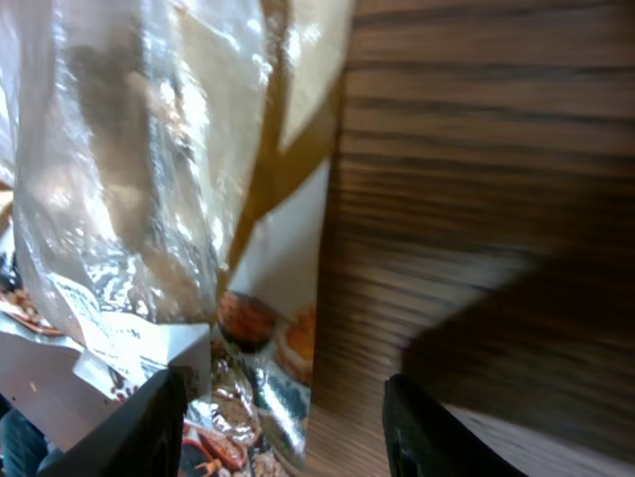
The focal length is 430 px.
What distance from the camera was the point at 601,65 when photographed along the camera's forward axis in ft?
0.18

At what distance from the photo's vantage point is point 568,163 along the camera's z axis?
6.2cm

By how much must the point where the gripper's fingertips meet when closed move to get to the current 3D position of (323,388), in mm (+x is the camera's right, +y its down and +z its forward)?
(7, 7, 25)

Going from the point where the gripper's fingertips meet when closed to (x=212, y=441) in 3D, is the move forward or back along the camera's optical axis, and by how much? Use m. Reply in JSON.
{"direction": "forward", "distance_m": 0.019}

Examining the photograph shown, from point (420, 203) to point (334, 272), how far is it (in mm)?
28

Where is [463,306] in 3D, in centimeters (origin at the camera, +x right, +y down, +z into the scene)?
(2.7, 1.3, 8.2)

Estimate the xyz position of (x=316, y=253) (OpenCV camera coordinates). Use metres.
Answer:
(0.000, 0.003, 0.082)

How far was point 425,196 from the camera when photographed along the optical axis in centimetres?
7.7

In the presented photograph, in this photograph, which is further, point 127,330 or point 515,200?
point 127,330

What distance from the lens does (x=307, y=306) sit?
81mm

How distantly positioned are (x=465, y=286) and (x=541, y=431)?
33 millimetres

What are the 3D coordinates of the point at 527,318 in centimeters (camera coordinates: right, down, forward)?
(3.6, 1.4, 7.6)

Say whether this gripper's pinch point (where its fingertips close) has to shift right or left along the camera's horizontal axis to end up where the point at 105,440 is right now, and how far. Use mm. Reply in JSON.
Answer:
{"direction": "left", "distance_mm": 25}

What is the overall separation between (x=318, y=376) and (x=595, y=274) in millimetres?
75

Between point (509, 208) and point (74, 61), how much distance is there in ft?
0.26

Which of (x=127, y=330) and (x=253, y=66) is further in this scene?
(x=127, y=330)

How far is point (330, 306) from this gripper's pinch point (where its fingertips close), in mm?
22

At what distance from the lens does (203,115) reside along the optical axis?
0.234 feet

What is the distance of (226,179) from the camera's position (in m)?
0.07

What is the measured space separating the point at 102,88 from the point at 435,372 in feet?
0.29

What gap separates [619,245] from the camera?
0.06 metres

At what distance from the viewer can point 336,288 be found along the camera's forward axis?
9.9cm

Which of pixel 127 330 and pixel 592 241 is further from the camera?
pixel 127 330

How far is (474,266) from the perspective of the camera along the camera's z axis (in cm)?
7.7
